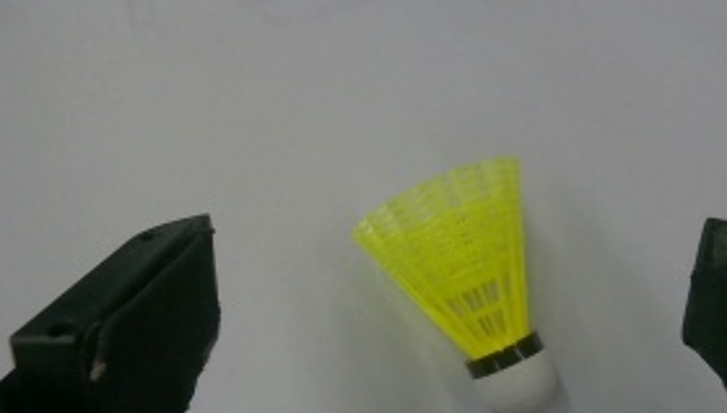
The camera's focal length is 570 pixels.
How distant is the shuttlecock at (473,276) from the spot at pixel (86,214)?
Approx. 162 millimeters
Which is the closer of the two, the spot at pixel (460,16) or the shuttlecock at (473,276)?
The shuttlecock at (473,276)
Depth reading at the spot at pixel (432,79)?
Approx. 273 millimeters
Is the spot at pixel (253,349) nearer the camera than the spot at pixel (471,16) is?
Yes
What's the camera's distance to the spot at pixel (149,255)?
Approx. 76 millimeters
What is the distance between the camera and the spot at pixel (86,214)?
Approx. 238 millimeters
